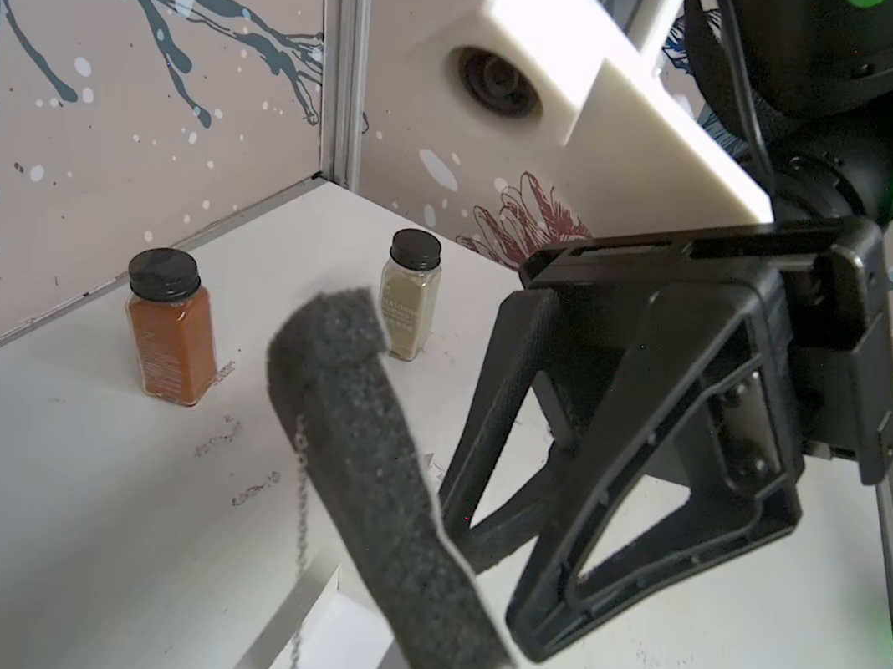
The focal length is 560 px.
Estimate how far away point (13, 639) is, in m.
0.31
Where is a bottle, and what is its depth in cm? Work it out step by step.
Location: (171, 326)
Edge pixels: (161, 248), (179, 403)
Size in pixels = √((179 − 161)² + (403 − 248)²) = 156 px
True size ≈ 11.0 cm
Depth = focal length × true size ÷ size in pixels = 560 × 11.0 ÷ 156 = 39.5 cm
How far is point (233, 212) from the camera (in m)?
0.67
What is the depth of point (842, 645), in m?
0.42
